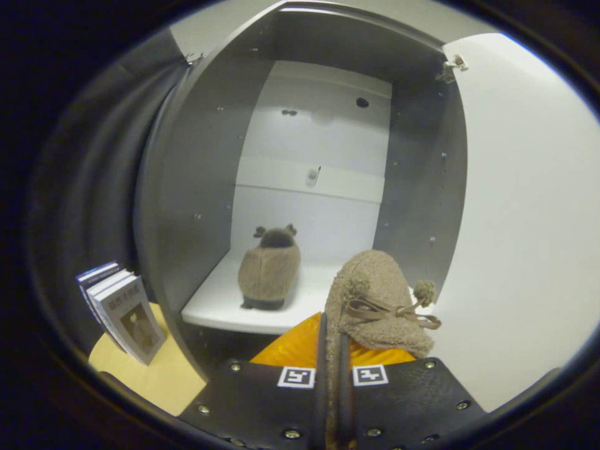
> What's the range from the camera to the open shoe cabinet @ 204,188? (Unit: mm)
252
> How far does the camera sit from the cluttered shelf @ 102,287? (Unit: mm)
not in view
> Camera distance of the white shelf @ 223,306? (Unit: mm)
199
